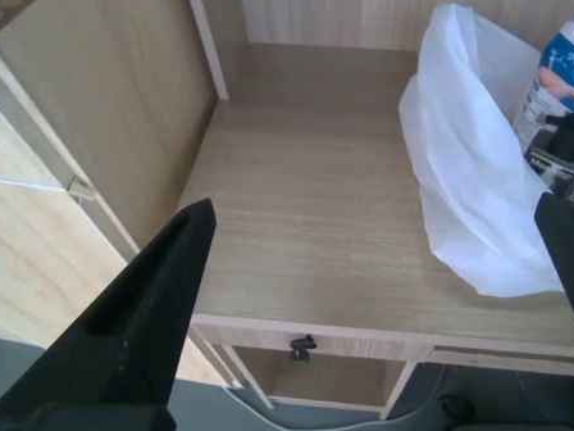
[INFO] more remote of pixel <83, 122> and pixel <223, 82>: Pixel <223, 82>.
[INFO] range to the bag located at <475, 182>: 408 millimeters.
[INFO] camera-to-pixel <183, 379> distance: 1109 millimeters.
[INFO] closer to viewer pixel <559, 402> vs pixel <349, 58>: Pixel <349, 58>.
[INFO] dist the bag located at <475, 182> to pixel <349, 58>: 357 millimeters.
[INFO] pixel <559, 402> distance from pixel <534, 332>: 793 millimeters.
